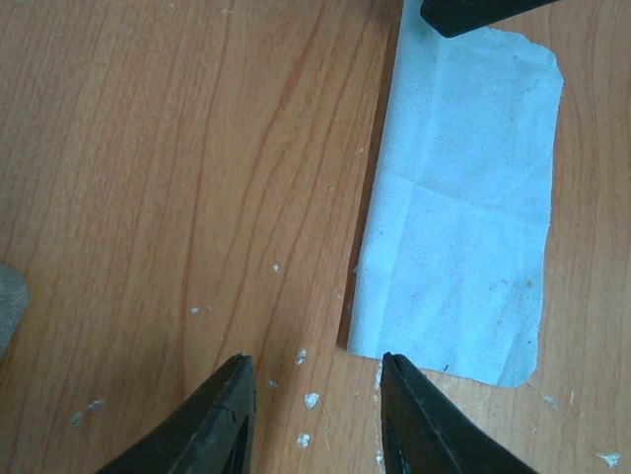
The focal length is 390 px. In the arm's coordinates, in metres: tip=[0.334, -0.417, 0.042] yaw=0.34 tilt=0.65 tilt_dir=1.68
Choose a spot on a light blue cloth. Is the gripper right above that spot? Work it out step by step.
Light blue cloth: at (450, 288)
Going straight down, the gripper lands at: (301, 365)
Error right in the image ~ 0.052 m
Error up in the image ~ 0.025 m
Image right, in the arm's axes = (cos(yaw), sin(yaw)) = (cos(0.34), sin(0.34)) = (0.943, 0.333)
Image up, in the arm's axes = (-sin(yaw), cos(yaw)) = (-0.333, 0.943)
Move = error right * image right + error up * image up = 0.052 * (0.943, 0.333) + 0.025 * (-0.333, 0.943) = (0.041, 0.041) m
Goal = tip + move = (0.334, -0.417) + (0.041, 0.041) = (0.375, -0.376) m
Length of the move = sqrt(0.041**2 + 0.041**2) = 0.058 m
Lined up (within 0.02 m)? 0.058 >= 0.02, so no
